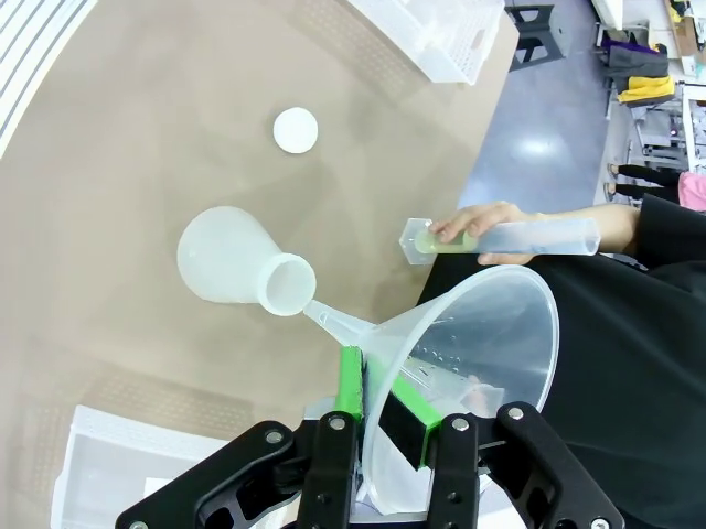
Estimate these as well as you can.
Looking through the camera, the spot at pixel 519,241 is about 16 in away.
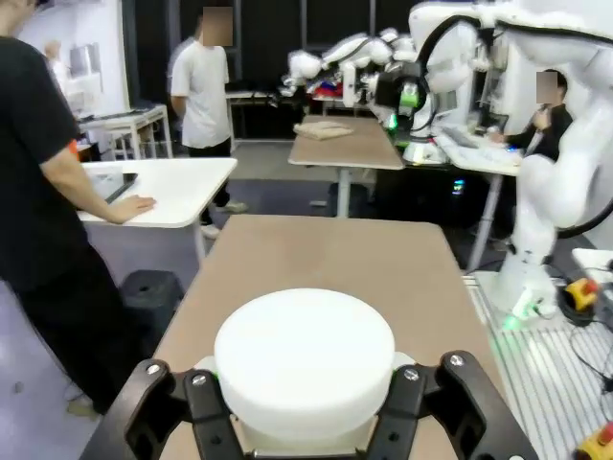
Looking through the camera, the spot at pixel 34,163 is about 27 in away.
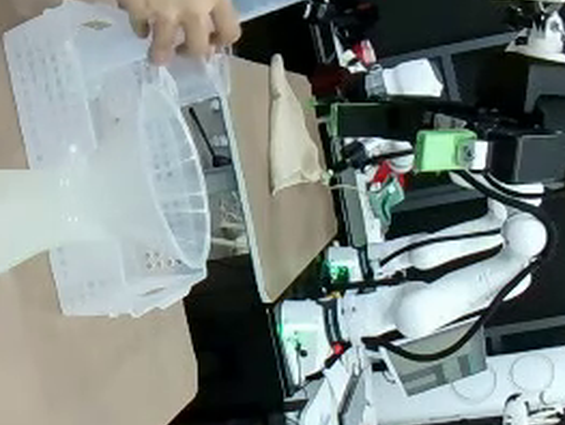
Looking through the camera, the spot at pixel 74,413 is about 26 in away.
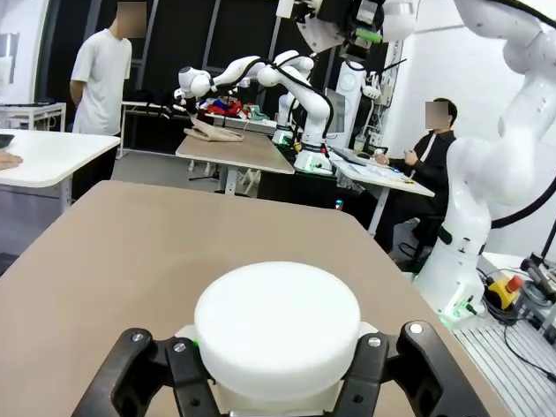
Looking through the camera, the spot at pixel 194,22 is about 151 in away.
